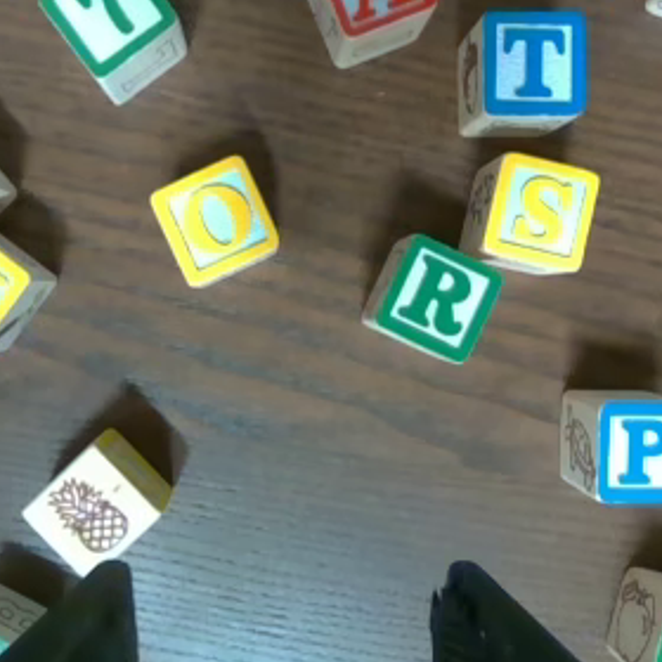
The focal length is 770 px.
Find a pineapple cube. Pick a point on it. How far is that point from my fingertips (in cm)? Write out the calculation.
Where the fingertips would meet: at (272, 606), depth: about 9.5 cm
Pineapple cube: at (98, 500), depth: about 22.4 cm
Forward = object depth - fingertip depth = 22.4 - 9.5 = 12.9 cm
Right of the fingertips: about -5.2 cm
Down from the fingertips: about 1.5 cm
Distance = sqrt(forward^2 + right^2 + down^2) = sqrt(12.9^2 + (-5.2)^2 + 1.5^2) = 14.0 cm
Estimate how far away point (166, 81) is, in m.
0.249
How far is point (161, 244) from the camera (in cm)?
25.1
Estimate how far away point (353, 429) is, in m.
0.255
